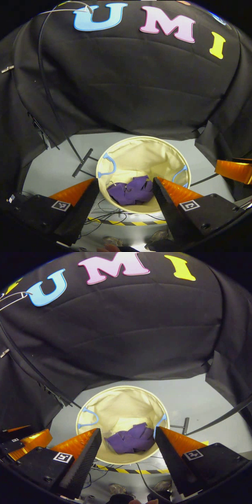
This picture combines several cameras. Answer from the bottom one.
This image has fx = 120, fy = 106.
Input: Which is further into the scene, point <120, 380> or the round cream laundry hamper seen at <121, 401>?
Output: Point <120, 380>.
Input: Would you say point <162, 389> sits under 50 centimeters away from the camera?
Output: Nope.
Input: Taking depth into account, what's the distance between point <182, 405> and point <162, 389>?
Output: Approx. 28.2 centimeters.
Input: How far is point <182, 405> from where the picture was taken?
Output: Approx. 86.4 centimeters.
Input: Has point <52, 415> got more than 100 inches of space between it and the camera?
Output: Nope.
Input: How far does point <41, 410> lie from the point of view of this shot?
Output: Approx. 89.2 centimeters.
